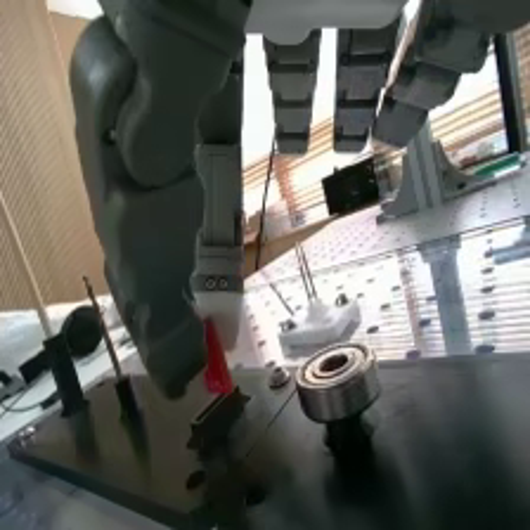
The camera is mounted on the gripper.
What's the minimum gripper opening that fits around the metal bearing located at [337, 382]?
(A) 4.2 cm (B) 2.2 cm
B

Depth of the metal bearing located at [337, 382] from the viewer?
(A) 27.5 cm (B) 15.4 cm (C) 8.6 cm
C

